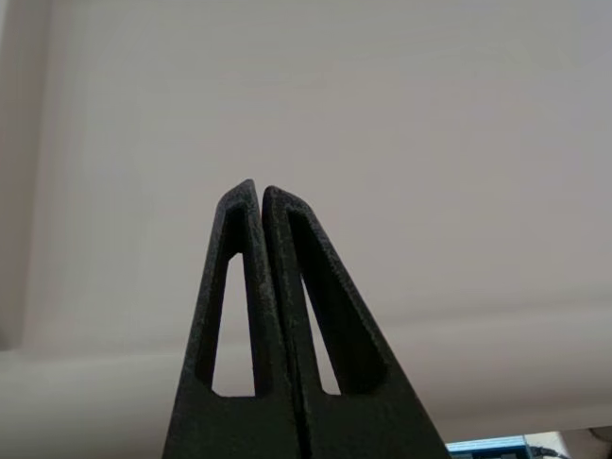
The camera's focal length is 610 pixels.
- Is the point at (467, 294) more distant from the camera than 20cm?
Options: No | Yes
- Yes
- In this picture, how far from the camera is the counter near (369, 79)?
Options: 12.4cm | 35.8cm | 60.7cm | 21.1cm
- 35.8cm
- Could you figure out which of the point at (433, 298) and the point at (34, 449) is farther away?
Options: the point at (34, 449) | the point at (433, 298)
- the point at (433, 298)
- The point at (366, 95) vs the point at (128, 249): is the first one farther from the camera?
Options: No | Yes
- Yes
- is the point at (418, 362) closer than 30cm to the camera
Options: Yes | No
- Yes
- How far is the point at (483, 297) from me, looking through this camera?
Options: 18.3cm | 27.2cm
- 27.2cm
